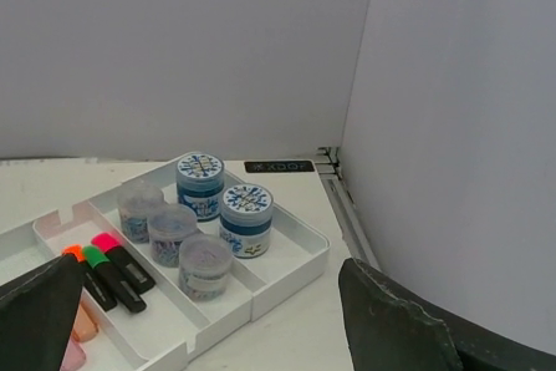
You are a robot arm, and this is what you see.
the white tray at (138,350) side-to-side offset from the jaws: Left 0.088 metres
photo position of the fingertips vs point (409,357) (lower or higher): Higher
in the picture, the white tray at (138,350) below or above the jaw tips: Below
